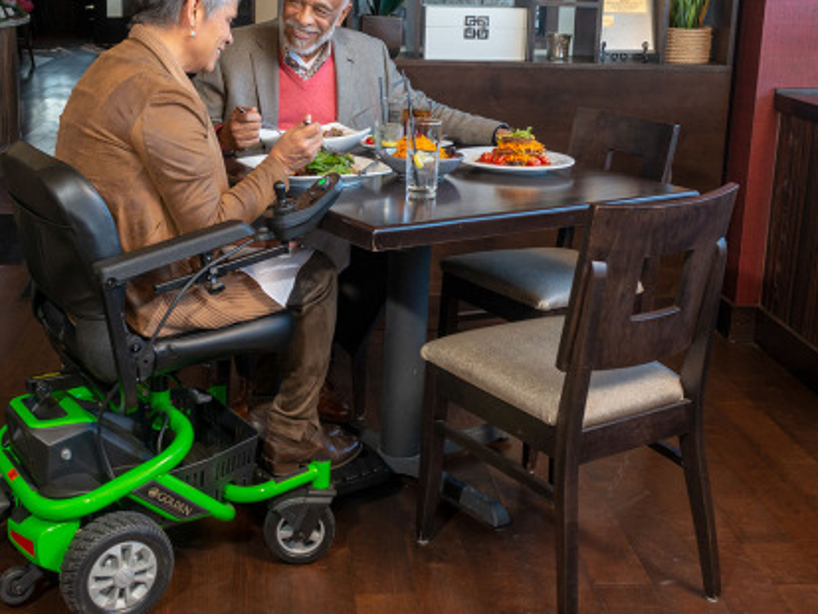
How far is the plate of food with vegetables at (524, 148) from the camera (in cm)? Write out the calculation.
Opposite edges: (459, 152), (572, 156)
Physical size ≈ 27.8 cm
Apparent size = √((572 - 459)² + (156 - 152)²) = 113 px
Focal length ≈ 1150 px
Distance from the camera = focal length × physical size / apparent size = 1150 × 27.8 / 113 = 282.9 cm
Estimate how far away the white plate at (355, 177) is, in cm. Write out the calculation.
Opposite edges: (240, 172), (391, 171)
Physical size ≈ 35.5 cm
Apparent size = √((391 - 240)² + (172 - 171)²) = 151 px
Distance from the camera = focal length × physical size / apparent size = 1150 × 35.5 / 151 = 270.4 cm
